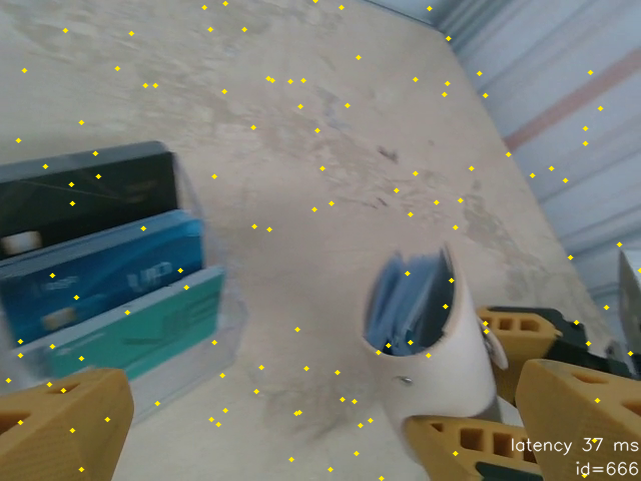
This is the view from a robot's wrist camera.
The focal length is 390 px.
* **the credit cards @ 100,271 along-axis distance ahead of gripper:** 3.3 inches
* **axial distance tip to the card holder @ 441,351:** 1.5 inches
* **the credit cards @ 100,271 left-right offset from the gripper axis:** Left: 3.9 inches
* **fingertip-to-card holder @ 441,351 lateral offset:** Right: 1.7 inches
